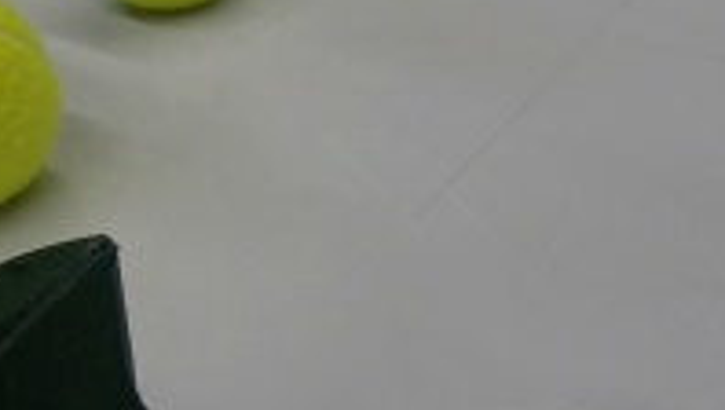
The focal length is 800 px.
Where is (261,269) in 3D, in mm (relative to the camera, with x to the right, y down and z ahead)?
(-25, 17, 208)

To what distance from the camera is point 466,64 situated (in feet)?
0.946

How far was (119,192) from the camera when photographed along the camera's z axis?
24.0 centimetres

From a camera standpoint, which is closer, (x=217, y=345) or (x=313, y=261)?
(x=217, y=345)

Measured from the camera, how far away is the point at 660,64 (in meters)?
0.279

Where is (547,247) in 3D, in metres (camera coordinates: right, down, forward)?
(0.049, 0.011, 0.205)

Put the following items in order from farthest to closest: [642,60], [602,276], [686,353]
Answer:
[642,60] → [602,276] → [686,353]

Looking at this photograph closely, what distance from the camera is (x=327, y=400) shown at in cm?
17.1

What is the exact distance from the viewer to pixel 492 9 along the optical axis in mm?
326

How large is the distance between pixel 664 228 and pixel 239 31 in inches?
7.43

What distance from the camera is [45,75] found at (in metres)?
0.223

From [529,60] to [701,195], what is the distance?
0.093m

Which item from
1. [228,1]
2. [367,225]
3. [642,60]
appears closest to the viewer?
[367,225]

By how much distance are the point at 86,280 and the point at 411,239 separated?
136 mm

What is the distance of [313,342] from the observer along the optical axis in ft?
0.607

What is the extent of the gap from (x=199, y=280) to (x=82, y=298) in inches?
4.98

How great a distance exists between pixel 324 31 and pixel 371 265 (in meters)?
0.142

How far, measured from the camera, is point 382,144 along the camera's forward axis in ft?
0.819

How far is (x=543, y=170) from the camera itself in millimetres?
233

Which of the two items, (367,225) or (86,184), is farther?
(86,184)

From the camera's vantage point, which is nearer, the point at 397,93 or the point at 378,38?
the point at 397,93

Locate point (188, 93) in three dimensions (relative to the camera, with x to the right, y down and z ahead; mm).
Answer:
(-59, -38, 286)

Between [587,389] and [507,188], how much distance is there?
7.5 centimetres
